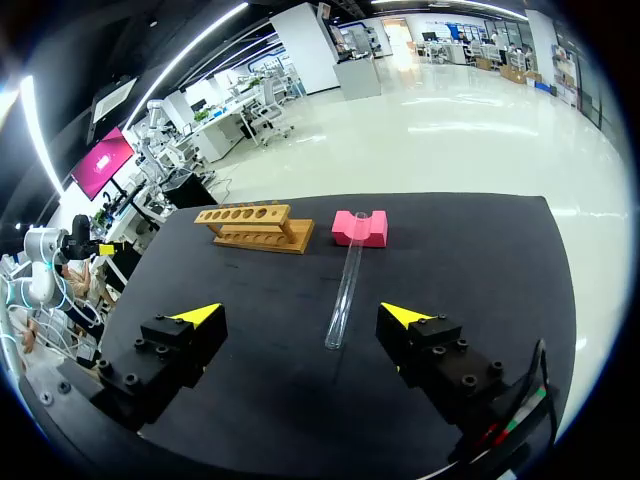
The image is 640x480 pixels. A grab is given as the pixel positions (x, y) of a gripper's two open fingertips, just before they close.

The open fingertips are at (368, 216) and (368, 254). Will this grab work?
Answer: Yes

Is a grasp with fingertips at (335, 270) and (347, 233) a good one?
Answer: No

